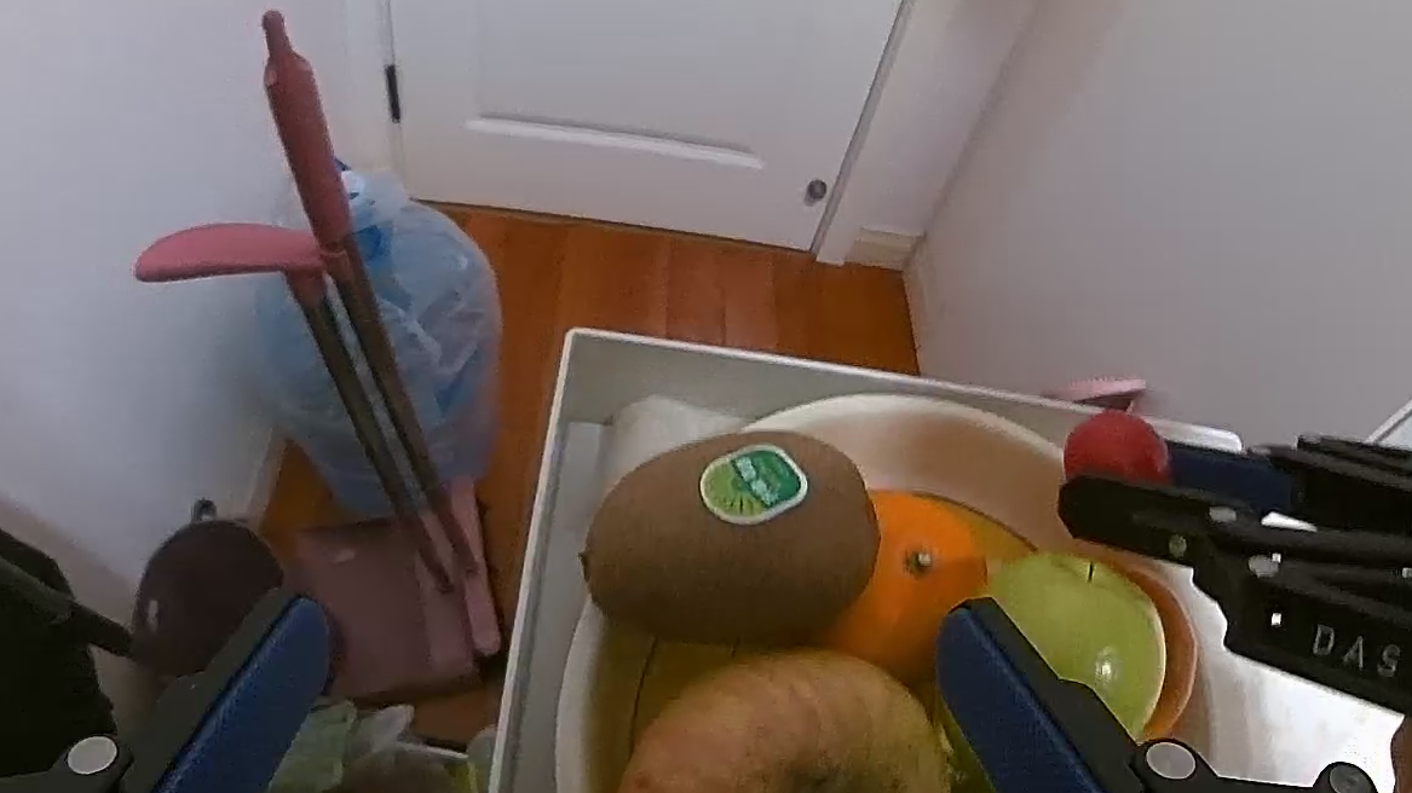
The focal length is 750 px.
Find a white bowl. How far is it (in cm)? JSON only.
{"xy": [905, 443], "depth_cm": 21.5}
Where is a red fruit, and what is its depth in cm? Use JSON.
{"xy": [1113, 443], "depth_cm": 16.9}
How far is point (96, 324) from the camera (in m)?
0.556
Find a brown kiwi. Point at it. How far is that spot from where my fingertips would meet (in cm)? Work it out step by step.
Where the fingertips would meet: pixel (634, 583), depth: about 13.1 cm
Brown kiwi: pixel (744, 536), depth: about 14.1 cm
Ahead = object depth - fingertip depth = 14.1 - 13.1 = 1.0 cm
Right of the fingertips: about 2.1 cm
Down from the fingertips: about -0.6 cm
Straight-line distance = sqrt(ahead^2 + right^2 + down^2) = sqrt(1.0^2 + 2.1^2 + (-0.6)^2) = 2.4 cm
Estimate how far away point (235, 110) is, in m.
0.738
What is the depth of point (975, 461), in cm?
21.6
